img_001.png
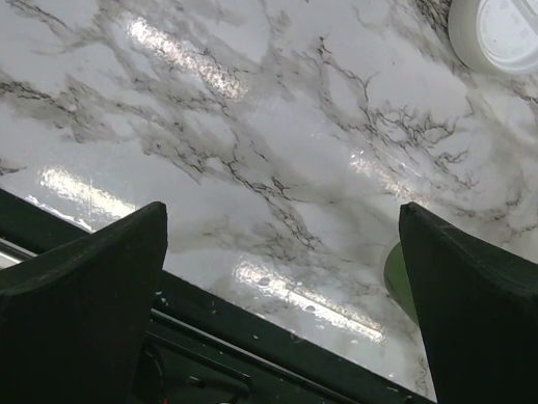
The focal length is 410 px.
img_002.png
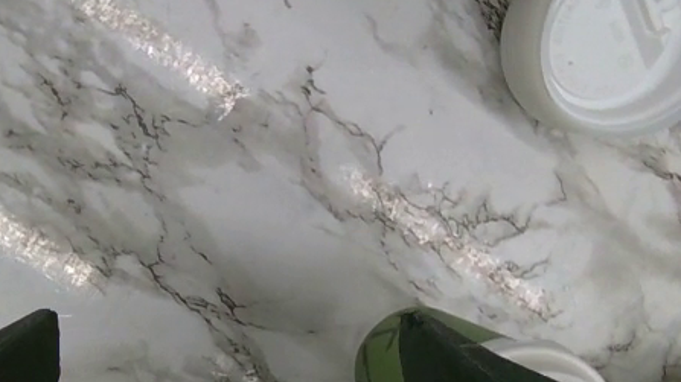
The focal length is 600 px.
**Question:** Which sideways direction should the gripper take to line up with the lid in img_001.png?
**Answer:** right

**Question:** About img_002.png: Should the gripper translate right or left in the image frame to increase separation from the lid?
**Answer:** left

